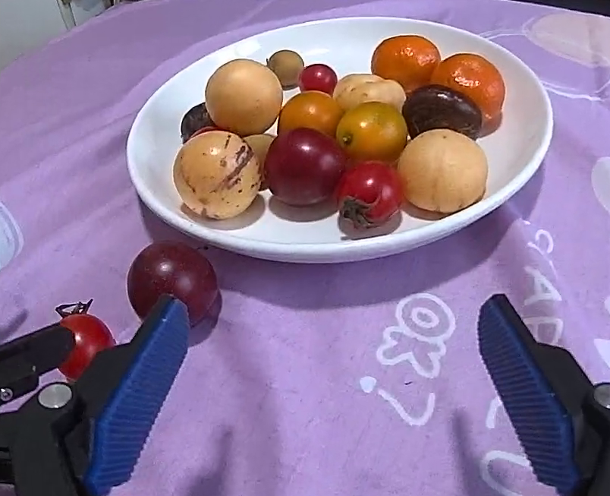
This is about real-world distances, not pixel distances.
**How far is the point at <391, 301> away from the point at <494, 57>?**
That's roughly 19.8 centimetres.

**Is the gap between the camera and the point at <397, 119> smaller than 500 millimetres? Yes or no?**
Yes.

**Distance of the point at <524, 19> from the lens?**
The point at <524, 19> sits about 41.4 centimetres away.

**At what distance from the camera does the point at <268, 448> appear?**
16.7 centimetres, roughly.

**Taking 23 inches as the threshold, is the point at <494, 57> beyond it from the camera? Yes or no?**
No.

